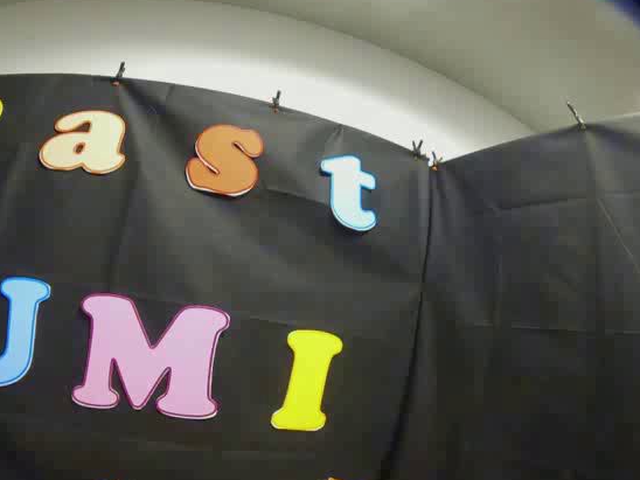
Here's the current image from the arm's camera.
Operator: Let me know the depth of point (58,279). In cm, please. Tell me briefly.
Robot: 72.3 centimeters.
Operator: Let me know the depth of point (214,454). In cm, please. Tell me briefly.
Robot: 75.0 centimeters.
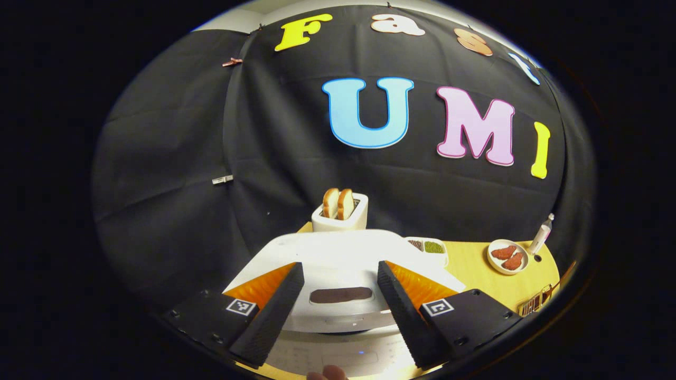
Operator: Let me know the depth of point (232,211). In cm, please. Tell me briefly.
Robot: 74.3 centimeters.
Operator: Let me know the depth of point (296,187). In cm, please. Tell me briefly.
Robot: 70.2 centimeters.
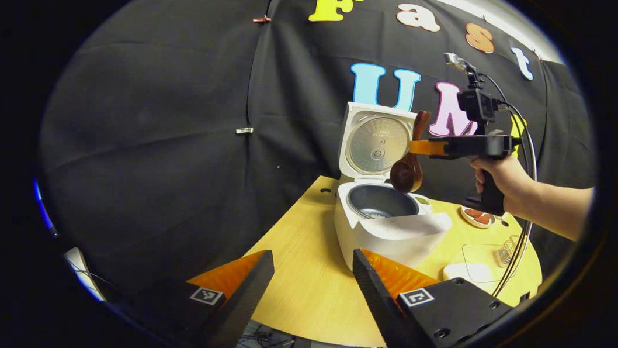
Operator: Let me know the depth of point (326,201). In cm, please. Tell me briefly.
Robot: 73.9 centimeters.
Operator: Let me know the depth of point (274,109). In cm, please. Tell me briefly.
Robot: 89.0 centimeters.
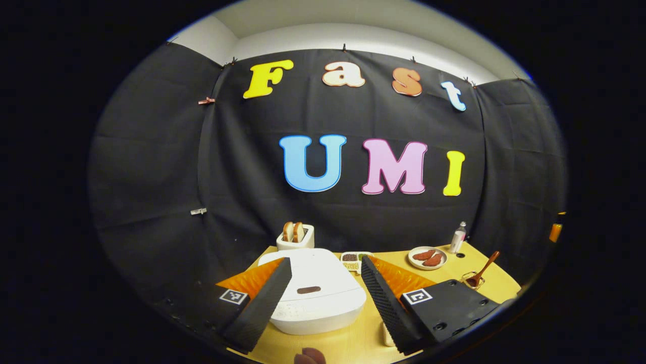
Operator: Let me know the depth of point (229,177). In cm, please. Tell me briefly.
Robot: 78.9 centimeters.
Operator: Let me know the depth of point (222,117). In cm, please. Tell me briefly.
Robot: 72.4 centimeters.
